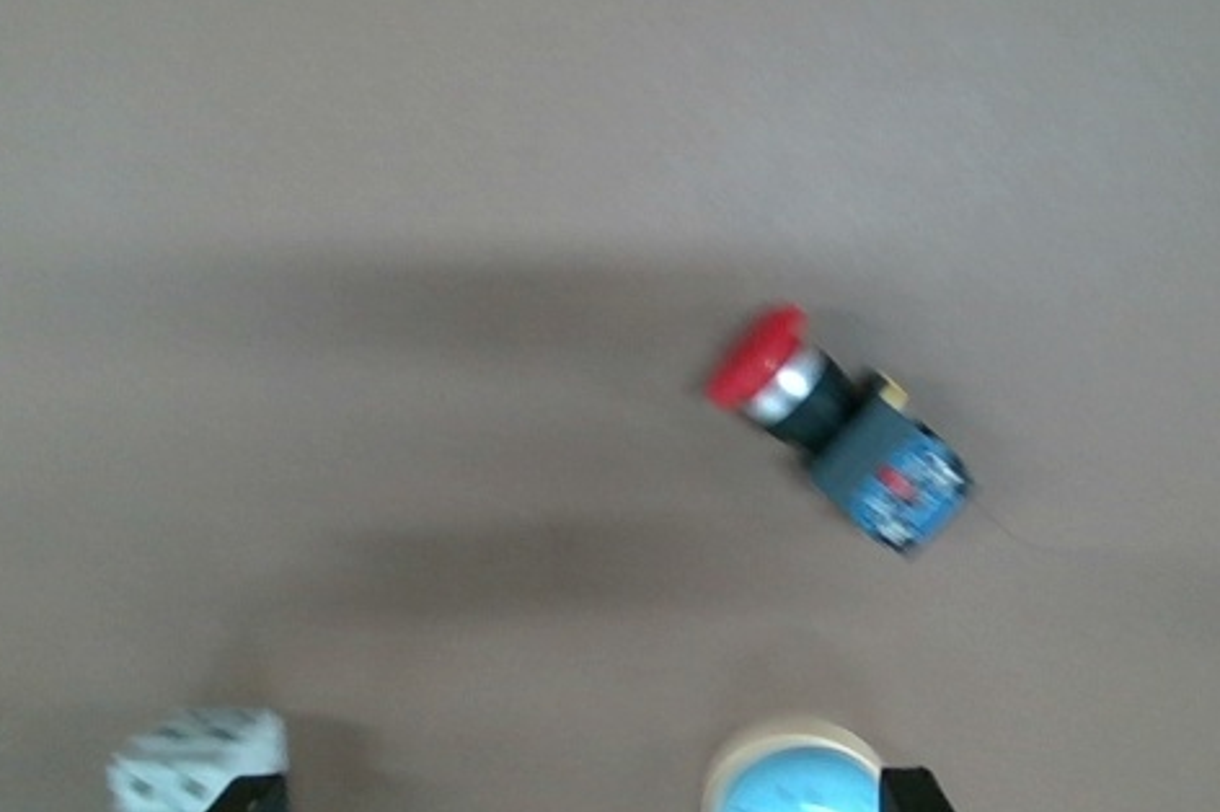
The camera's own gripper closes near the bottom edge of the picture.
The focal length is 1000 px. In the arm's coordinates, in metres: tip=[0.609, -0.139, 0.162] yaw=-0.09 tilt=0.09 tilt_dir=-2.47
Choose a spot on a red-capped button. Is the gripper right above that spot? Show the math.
Red-capped button: pixel (774, 340)
Where the gripper would land: (644, 512)
Error right in the image ≈ 0.040 m
Error up in the image ≈ 0.060 m
Image right, in the arm's axes = (cos(yaw), sin(yaw)) = (cos(-0.09), sin(-0.09)) = (0.996, -0.090)
Image up, in the arm's axes = (-sin(yaw), cos(yaw)) = (0.090, 0.996)
Move = error right * image right + error up * image up = 0.040 * (0.996, -0.090) + 0.060 * (0.090, 0.996) = (0.045, 0.056) m
Target = tip + move = (0.609, -0.139) + (0.045, 0.056) = (0.654, -0.083) m
Length of the move = sqrt(0.045^2 + 0.056^2) = 0.072 m
Lined up (within 0.02 m)? 0.072 >= 0.02, so no
